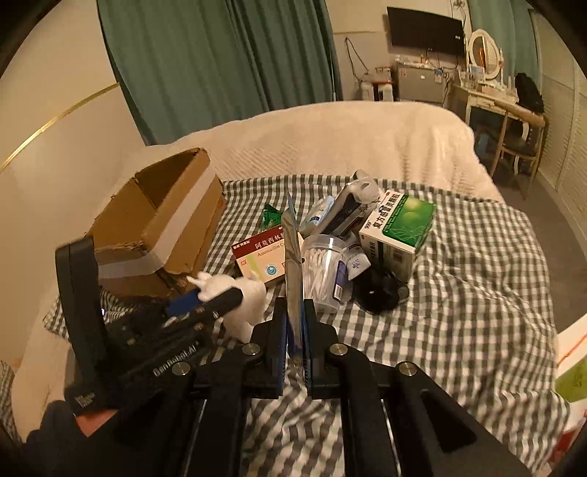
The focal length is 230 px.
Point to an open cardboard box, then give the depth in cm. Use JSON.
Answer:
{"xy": [158, 219], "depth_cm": 25.5}

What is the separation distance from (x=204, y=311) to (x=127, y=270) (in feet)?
0.646

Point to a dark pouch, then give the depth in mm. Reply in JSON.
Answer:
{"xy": [352, 209], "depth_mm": 269}

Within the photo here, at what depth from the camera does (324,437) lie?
155mm

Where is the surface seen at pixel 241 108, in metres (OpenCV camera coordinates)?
(-0.499, -1.318, 1.847)

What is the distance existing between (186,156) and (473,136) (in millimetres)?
819

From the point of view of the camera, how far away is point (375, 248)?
272 millimetres

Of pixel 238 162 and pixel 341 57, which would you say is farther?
pixel 341 57

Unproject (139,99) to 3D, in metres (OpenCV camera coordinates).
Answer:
(-0.854, -0.809, 0.838)

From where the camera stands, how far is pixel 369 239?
0.267 metres

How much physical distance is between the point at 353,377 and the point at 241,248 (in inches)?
10.75

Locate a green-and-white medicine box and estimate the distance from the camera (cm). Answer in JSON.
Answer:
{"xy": [397, 228], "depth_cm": 25.2}

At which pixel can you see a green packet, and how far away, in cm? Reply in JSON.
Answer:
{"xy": [271, 215], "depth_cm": 38.0}

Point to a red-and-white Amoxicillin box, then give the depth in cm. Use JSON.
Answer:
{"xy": [262, 257], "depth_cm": 31.4}

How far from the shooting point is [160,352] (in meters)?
0.105

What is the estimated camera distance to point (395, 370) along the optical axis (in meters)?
0.066

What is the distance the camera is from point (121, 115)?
2.481 feet

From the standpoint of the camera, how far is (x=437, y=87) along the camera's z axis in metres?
1.203

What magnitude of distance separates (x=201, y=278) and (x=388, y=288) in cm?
20.2

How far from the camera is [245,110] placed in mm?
1911

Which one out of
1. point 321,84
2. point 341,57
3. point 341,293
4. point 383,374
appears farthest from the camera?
point 321,84

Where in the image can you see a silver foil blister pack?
[292, 257]

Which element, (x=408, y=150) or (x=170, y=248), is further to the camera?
(x=408, y=150)
